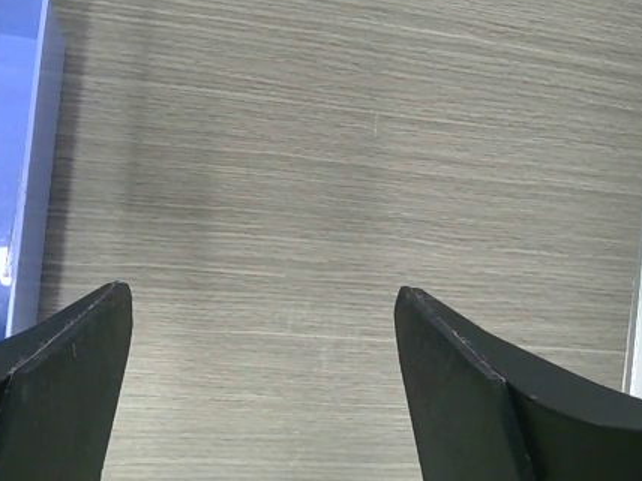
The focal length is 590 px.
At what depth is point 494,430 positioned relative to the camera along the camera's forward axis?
0.284ft

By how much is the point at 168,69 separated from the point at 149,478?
217 millimetres

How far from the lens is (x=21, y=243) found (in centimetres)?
22.5

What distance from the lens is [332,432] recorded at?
0.33 meters

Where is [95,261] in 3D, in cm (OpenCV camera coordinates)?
(-11.7, 1.1, 29.6)

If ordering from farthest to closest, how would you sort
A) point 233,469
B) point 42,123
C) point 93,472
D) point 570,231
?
point 570,231 > point 233,469 > point 42,123 > point 93,472

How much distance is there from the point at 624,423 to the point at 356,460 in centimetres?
29.1

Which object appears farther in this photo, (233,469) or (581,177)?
(581,177)

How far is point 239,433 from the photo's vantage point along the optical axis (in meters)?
0.32

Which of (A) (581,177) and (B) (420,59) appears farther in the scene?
(A) (581,177)

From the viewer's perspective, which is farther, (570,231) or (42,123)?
(570,231)

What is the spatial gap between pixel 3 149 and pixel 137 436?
164 millimetres

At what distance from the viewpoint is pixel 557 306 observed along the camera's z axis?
14.38 inches

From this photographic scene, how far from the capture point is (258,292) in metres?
0.32

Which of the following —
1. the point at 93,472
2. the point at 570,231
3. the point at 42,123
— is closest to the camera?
the point at 93,472

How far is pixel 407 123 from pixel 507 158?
0.07 m

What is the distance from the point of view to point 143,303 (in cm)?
30.3

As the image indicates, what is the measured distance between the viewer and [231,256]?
0.31m

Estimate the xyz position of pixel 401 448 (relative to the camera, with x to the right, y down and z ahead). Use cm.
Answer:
(4.5, 11.9, 34.3)

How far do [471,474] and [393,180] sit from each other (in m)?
0.25

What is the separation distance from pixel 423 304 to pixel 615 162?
0.30 metres

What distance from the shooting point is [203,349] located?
31.2 centimetres

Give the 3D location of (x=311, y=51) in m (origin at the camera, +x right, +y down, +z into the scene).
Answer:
(-0.006, -0.104, 0.320)
